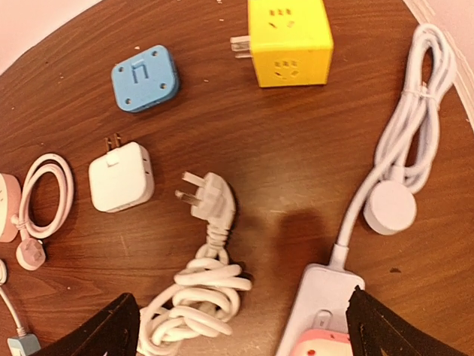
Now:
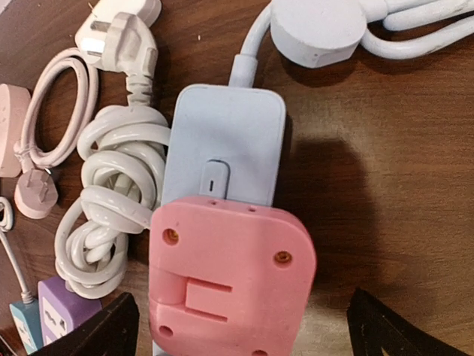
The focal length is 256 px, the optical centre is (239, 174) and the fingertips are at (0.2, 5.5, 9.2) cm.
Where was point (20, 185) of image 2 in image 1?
[21, 248]
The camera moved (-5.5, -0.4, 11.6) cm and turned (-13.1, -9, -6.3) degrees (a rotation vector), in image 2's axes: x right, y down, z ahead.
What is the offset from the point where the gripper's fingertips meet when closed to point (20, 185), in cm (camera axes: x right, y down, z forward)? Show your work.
Match in image 1: (21, 248)
Lens distortion: too large to triangulate
Depth by eye ~ 14.4 cm
Right of the camera ~ -16.7 cm
Down from the camera ~ 0.8 cm
From the fingertips = (right, down, depth) - fingertips = (-16.7, 0.8, 14.4) - (0.2, 5.5, 9.2) = (-16.9, -4.7, 5.2) cm
Between the fingers? no
